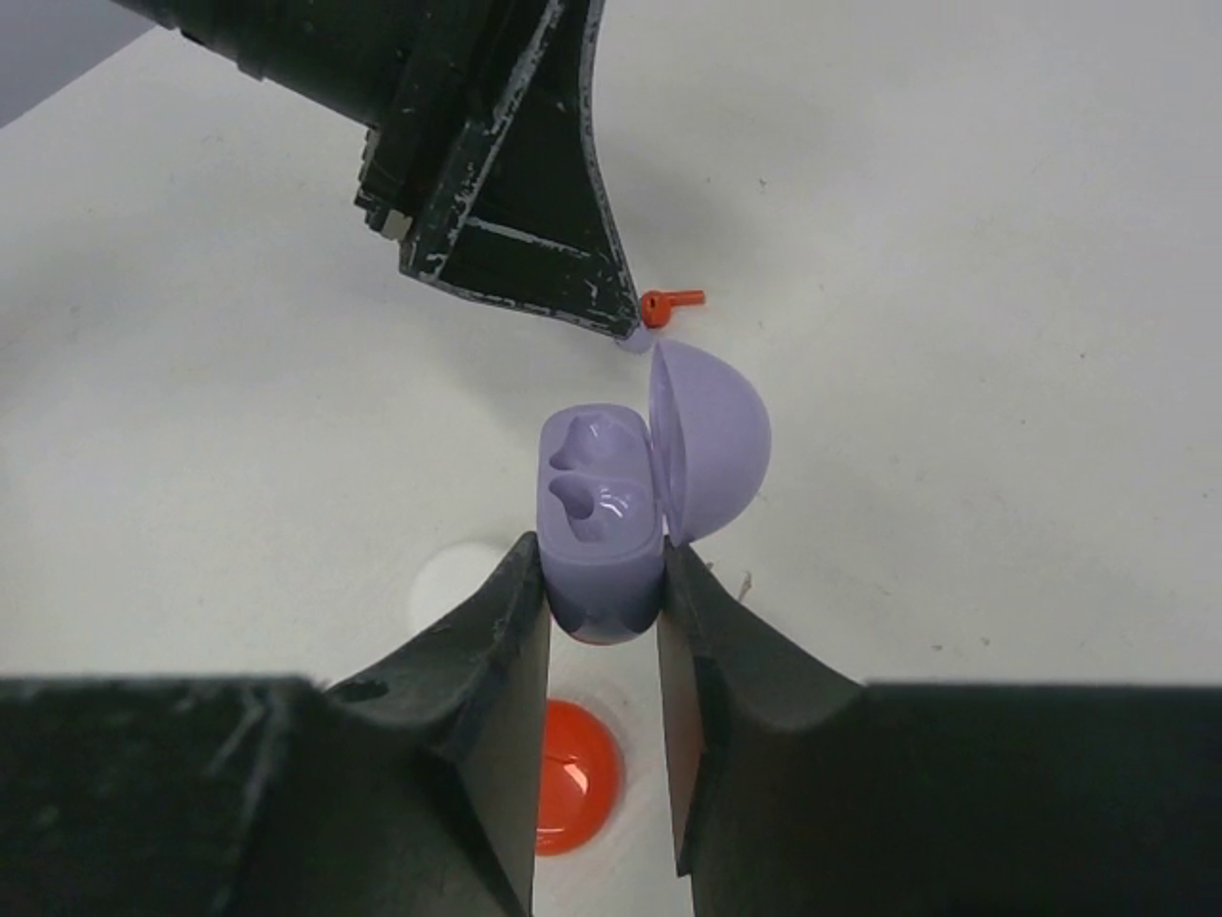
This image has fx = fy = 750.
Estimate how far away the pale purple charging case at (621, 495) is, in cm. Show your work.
Real size ≈ 4.7 cm
Edge pixels: (546, 588), (727, 365)
Size in the image = √((727 - 546)² + (588 - 365)²) = 287 px
Distance = focal length · real size / size in the image = 750 · 4.7 / 287 = 12.3 cm
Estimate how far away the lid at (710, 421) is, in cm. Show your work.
Real size ≈ 2.9 cm
Edge pixels: (710, 356), (710, 533)
Size in the image = 533 - 356 = 177 px
Distance = focal length · real size / size in the image = 750 · 2.9 / 177 = 12.3 cm
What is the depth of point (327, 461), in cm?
34.1
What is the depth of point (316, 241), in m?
0.413
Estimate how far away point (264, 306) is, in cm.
39.5
